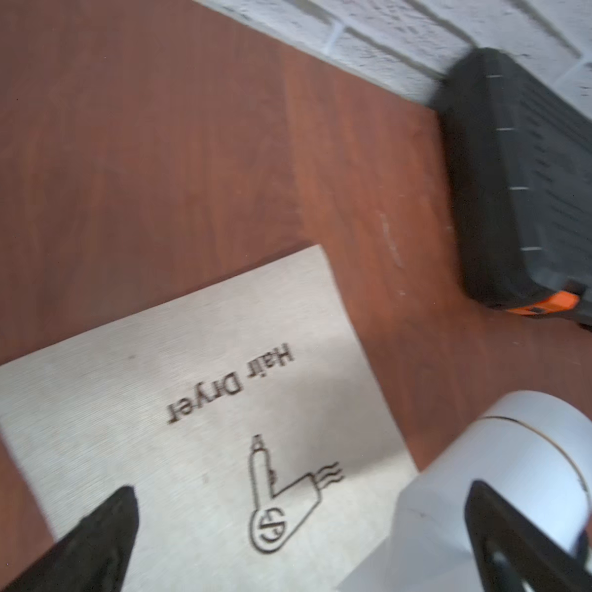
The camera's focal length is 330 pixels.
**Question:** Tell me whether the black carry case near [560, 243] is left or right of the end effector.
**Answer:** Right.

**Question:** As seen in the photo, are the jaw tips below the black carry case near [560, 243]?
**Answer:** Yes.

